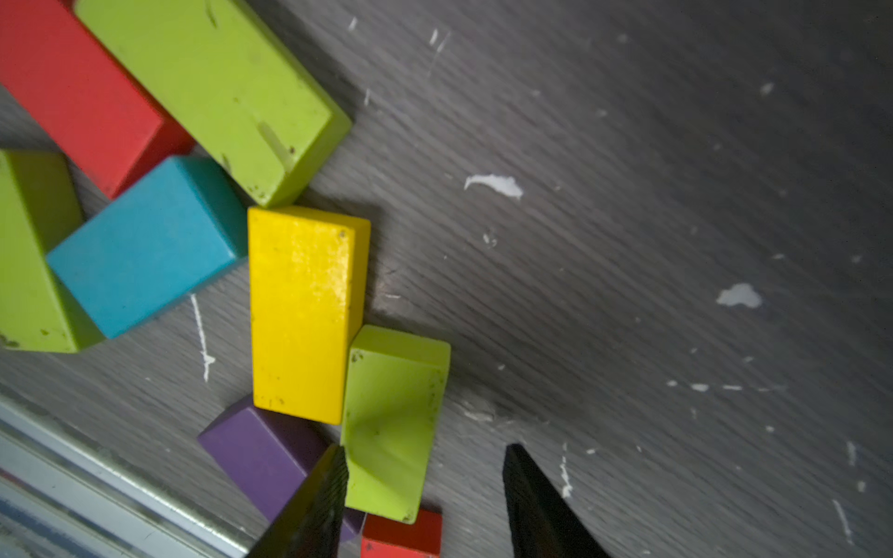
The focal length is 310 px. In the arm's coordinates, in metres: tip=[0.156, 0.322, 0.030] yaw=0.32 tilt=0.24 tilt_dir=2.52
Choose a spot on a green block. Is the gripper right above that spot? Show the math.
Green block: at (391, 420)
Going straight down, the gripper lands at: (433, 451)
Offset right in the image ≈ -0.013 m
Offset up in the image ≈ 0.009 m
Image right, in the arm's axes = (cos(yaw), sin(yaw)) = (cos(0.32), sin(0.32)) = (0.949, 0.315)
Image up, in the arm's axes = (-sin(yaw), cos(yaw)) = (-0.315, 0.949)
Move = offset right · image right + offset up · image up = -0.013 · (0.949, 0.315) + 0.009 · (-0.315, 0.949) = (-0.015, 0.004) m
Goal = tip + move = (0.156, 0.322) + (-0.015, 0.004) = (0.141, 0.326) m
Distance to move = √((-0.015)² + 0.004²) = 0.016 m
Lined up (within 0.02 m)? 0.016 < 0.02, so yes
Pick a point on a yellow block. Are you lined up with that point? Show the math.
Yellow block: at (302, 314)
Going straight down, the gripper lands at: (433, 451)
Offset right in the image ≈ -0.037 m
Offset up in the image ≈ 0.042 m
Image right, in the arm's axes = (cos(yaw), sin(yaw)) = (cos(0.32), sin(0.32)) = (0.949, 0.315)
Image up, in the arm's axes = (-sin(yaw), cos(yaw)) = (-0.315, 0.949)
Move = offset right · image right + offset up · image up = -0.037 · (0.949, 0.315) + 0.042 · (-0.315, 0.949) = (-0.048, 0.028) m
Goal = tip + move = (0.156, 0.322) + (-0.048, 0.028) = (0.108, 0.350) m
Distance to move = √((-0.048)² + 0.028²) = 0.056 m
Lined up (within 0.02 m)? 0.056 ≥ 0.02, so no
